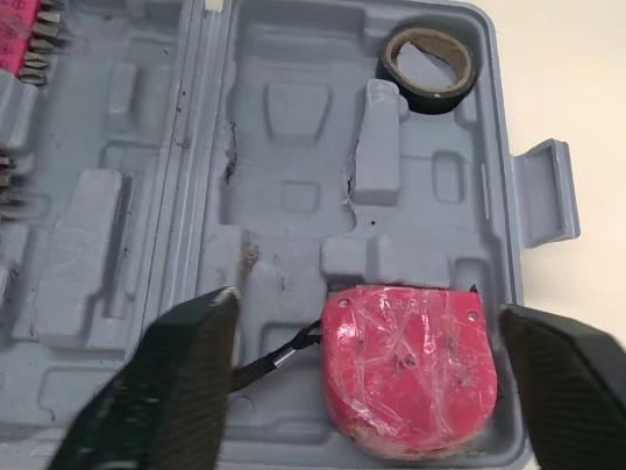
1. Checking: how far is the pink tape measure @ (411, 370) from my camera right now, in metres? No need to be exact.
roughly 0.14 m
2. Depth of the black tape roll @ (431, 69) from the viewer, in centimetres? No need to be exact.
roughly 20 cm
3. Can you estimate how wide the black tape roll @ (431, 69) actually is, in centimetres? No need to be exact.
roughly 4 cm
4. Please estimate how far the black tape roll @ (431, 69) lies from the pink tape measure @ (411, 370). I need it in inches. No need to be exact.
roughly 5 in
